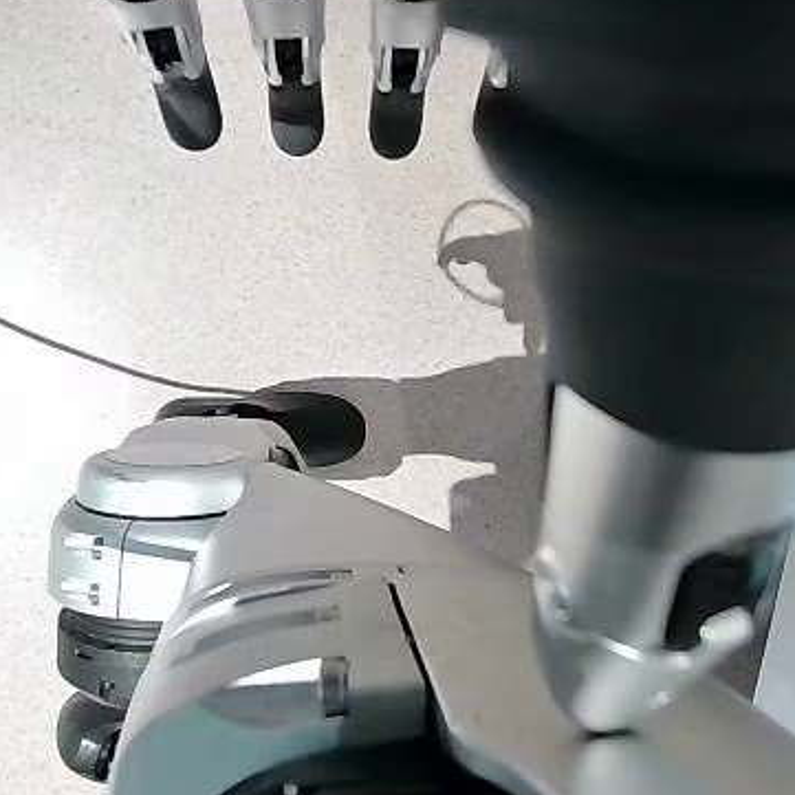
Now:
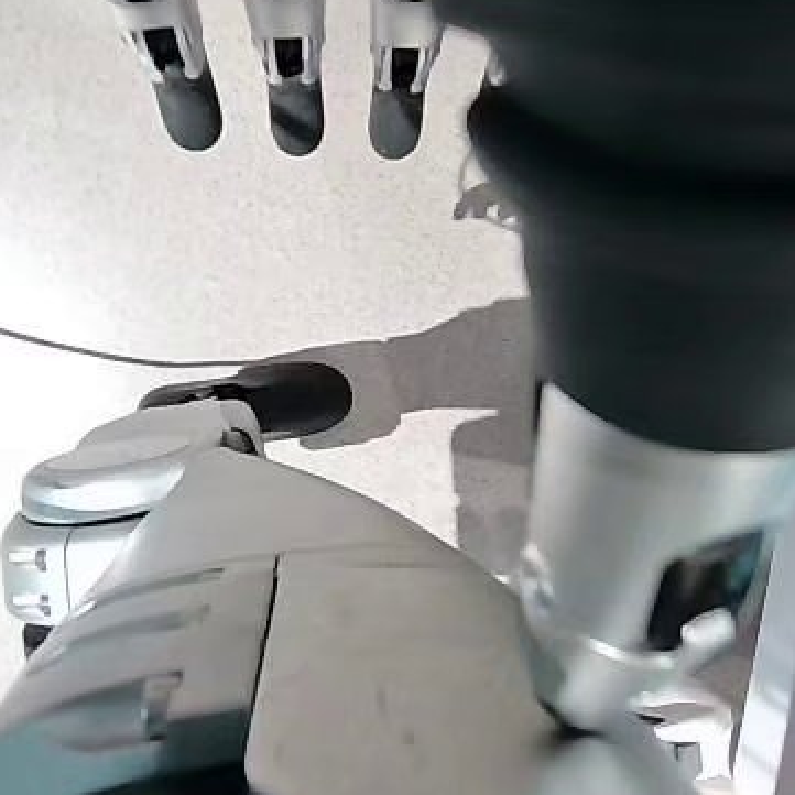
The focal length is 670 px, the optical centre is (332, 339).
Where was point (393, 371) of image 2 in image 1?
[407, 407]
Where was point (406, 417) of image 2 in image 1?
[410, 459]
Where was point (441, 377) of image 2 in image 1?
[454, 419]
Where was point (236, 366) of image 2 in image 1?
[250, 392]
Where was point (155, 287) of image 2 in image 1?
[186, 301]
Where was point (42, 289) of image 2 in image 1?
[77, 291]
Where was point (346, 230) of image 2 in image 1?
[377, 266]
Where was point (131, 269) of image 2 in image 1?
[165, 281]
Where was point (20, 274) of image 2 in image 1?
[57, 274]
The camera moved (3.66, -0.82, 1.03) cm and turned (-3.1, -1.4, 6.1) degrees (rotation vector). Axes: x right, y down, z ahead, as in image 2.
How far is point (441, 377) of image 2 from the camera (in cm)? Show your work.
In image 1: (454, 419)
Lens distortion: small
With the camera's turn undone = (454, 419) rotated by (3.1, 1.4, -6.1) degrees = (476, 369)
Disparity in x = 476 - 441 = 35 px
Pixels from centre = 476 - 332 = 144 px
Depth = (focal length · move right - pixels from centre · move ahead) / disparity = (670 · 3.66 - 144 · 1.03) / 35 = (2452.2 - 148.32) / 35 = 2303.88 / 35 = 65.8 cm
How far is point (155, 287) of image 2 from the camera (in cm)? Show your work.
In image 1: (186, 301)
Lens distortion: small
With the camera's turn undone = (186, 301) rotated by (3.1, 1.4, -6.1) degrees = (197, 280)
Disparity in x = 197 - 155 = 42 px
Pixels from centre = 197 - 332 = -135 px
Depth = (focal length · move right - pixels from centre · move ahead) / disparity = (670 · 3.66 - (-135) · 1.03) / 42 = (2452.2 - (-139.05)) / 42 = 2591.25 / 42 = 61.7 cm
